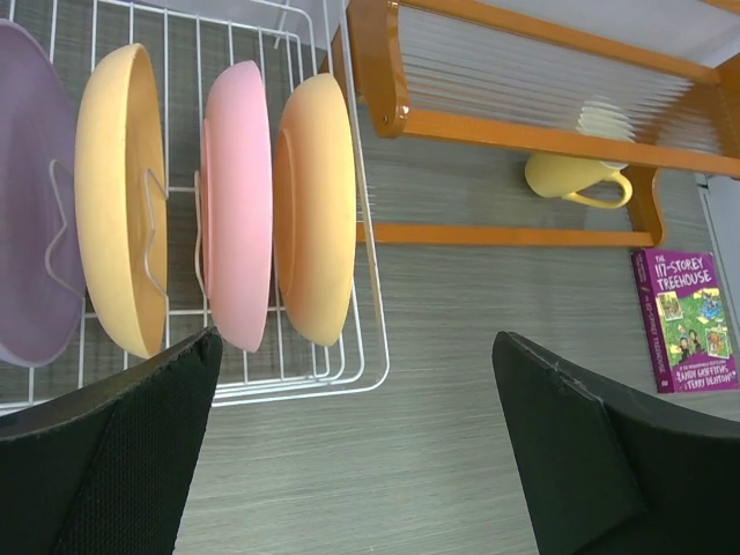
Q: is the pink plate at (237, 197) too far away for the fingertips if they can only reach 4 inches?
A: yep
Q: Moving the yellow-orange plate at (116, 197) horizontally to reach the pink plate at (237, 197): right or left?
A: right
